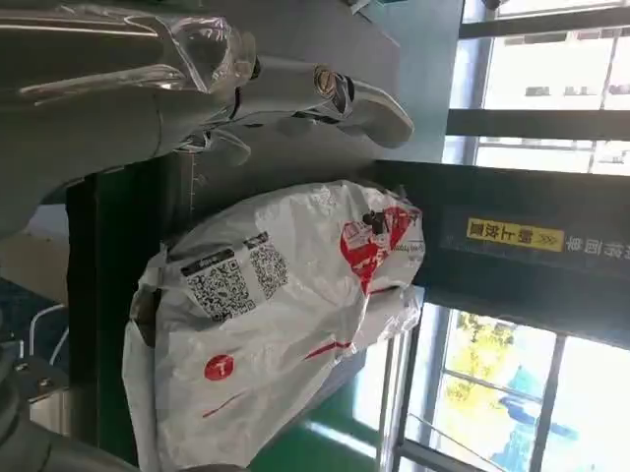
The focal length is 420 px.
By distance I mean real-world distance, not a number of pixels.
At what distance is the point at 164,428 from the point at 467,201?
0.361m

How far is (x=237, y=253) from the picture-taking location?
255 millimetres

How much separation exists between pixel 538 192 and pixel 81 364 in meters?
0.430

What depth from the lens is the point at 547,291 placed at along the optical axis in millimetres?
425

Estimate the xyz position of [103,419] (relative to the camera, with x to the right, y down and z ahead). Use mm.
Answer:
(-147, 127, 286)

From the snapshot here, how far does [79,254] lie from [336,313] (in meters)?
0.183

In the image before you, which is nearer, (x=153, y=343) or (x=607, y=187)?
(x=153, y=343)

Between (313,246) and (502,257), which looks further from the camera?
(502,257)

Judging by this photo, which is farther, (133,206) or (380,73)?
(380,73)

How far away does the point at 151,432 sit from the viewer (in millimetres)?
261

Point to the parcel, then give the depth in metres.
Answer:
(275, 315), 0.273 metres

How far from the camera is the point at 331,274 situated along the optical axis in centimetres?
31.9

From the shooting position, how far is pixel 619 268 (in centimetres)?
39.9

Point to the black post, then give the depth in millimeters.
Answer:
(550,256), 422 millimeters

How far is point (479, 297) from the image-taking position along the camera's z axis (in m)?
0.458

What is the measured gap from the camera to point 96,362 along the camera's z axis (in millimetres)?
278

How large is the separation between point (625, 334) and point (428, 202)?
22.5cm

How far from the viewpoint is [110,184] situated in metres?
0.263

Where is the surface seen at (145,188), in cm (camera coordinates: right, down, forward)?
(-11.1, -3.1, 27.2)
